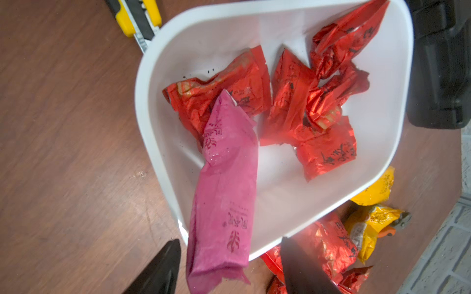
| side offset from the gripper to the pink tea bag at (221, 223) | left: 0.6 cm |
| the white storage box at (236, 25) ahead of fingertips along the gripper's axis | 6.0 cm |
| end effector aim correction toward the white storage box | right: 0.2 cm and up: 10.6 cm |
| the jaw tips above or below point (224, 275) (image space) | above |
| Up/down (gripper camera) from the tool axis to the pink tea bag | up |
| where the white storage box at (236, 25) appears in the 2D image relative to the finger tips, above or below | above |
